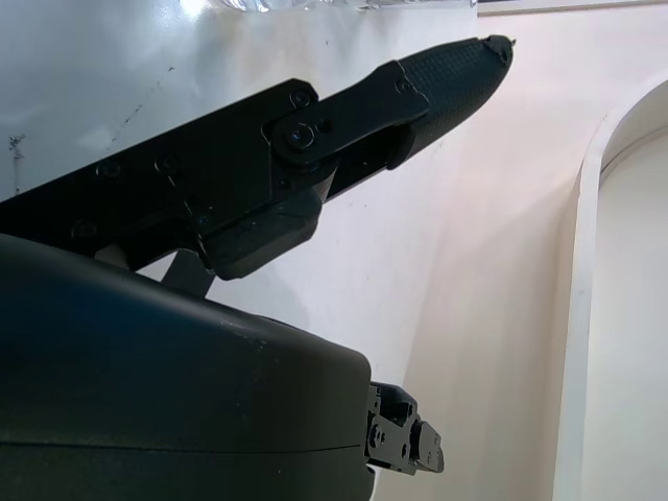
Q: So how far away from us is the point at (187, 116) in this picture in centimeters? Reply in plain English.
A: 16.2cm from the camera.
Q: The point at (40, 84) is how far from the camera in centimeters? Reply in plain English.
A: Its depth is about 11.4cm.
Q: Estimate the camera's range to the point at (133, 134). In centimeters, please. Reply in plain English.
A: Its depth is about 14.0cm.
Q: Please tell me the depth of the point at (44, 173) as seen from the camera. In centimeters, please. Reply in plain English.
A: Depth: 11.7cm.
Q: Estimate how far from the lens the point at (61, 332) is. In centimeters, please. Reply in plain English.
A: 4.8cm or so.
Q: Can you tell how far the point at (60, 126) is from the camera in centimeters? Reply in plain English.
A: That's 11.9cm.
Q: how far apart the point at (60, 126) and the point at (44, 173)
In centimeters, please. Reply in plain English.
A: That's roughly 1.5cm.
